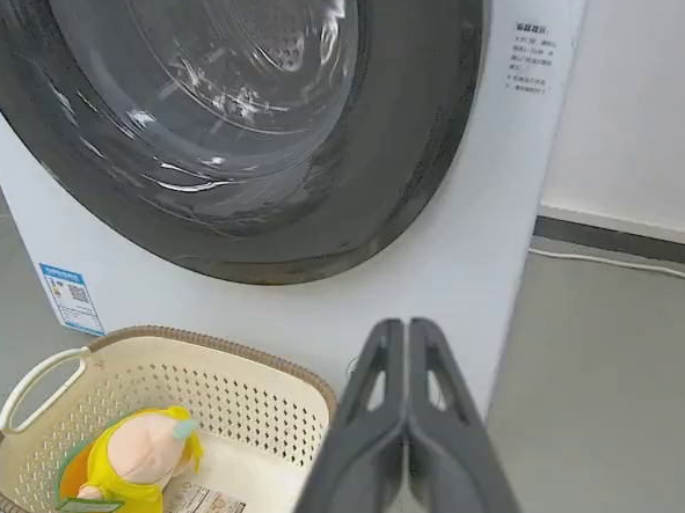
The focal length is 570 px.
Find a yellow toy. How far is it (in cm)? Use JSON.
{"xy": [145, 448], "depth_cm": 52.8}
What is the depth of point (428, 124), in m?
0.409
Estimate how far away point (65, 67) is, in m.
0.528
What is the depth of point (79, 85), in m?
0.537
